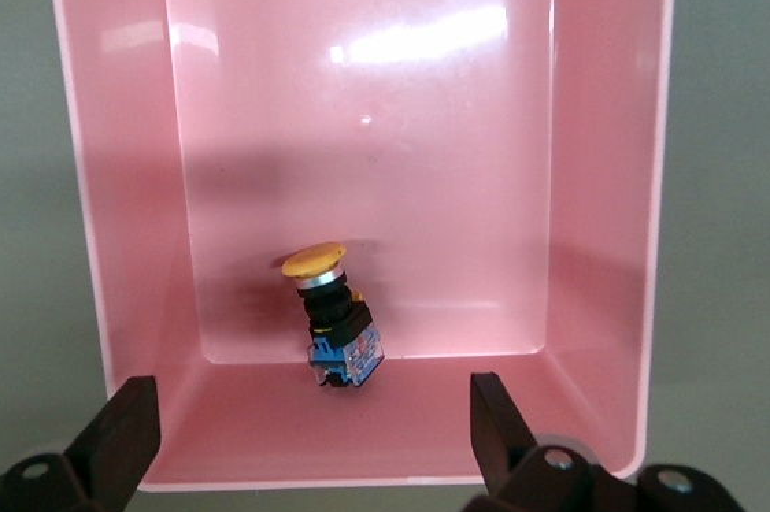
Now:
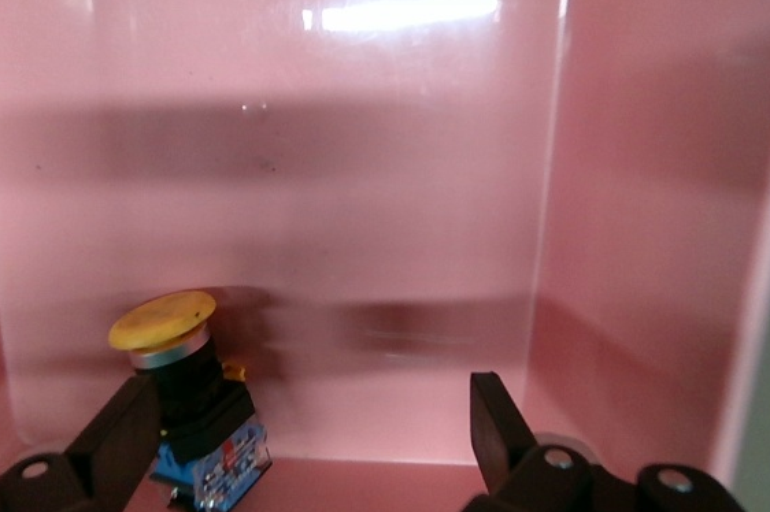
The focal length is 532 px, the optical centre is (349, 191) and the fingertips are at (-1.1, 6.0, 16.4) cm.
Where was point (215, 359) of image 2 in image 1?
[347, 285]
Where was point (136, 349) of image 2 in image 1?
[300, 276]
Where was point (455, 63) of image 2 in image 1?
[485, 77]
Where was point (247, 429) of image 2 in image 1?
[369, 331]
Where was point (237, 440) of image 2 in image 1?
[364, 336]
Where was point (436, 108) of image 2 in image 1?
[475, 111]
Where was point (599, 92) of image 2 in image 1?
[576, 94]
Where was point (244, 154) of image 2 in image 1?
[357, 152]
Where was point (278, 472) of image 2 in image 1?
[387, 365]
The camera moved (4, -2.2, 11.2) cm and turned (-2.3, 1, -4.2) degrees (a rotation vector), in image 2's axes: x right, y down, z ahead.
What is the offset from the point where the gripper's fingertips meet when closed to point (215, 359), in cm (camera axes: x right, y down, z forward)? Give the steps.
Same point in image 1: (347, 285)
Lens distortion: small
Without the rotation = (347, 285) rotated by (2.3, -1, 4.2) degrees = (332, 262)
Parallax in x = 332 − 215 = 117 px
Pixels from centre = 332 − 349 = -17 px
Depth = (focal length × move right − pixels from centre × move ahead) / parallax = (532 × 4 − (-17) × 11.2) / 117 = (2128 − (-190.4)) / 117 = 2318.4 / 117 = 19.8 cm
Right of the camera = (x − centre x) × depth / focal length = (215 − 349) × 19.8 / 532 = -5.0 cm
Down from the camera = (y − centre y) × depth / focal length = (359 − 191) × 19.8 / 532 = 6.3 cm
From the fingertips = (right, down, depth) − fingertips = (-5.0, 6.3, 19.8) − (-1.1, 6.0, 16.4) = (-3.9, 0.3, 3.4) cm
Between the fingers? no
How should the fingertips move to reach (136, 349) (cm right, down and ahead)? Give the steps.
Same point in image 1: (300, 276)
Lens distortion: small
Without the rotation = (300, 276) rotated by (2.3, -1, 4.2) degrees = (286, 250)
Parallax in x = 286 − 136 = 150 px
Pixels from centre = 286 − 349 = -63 px
Depth = (focal length × move right − pixels from centre × move ahead) / parallax = (532 × 4 − (-63) × 11.2) / 150 = (2128 − (-705.6)) / 150 = 2833.6 / 150 = 18.9 cm
Right of the camera = (x − centre x) × depth / focal length = (136 − 349) × 18.9 / 532 = -7.6 cm
Down from the camera = (y − centre y) × depth / focal length = (349 − 191) × 18.9 / 532 = 5.6 cm
From the fingertips = (right, down, depth) − fingertips = (-7.6, 5.6, 18.9) − (-1.1, 6.0, 16.4) = (-6.5, -0.4, 2.5) cm
Between the fingers? no
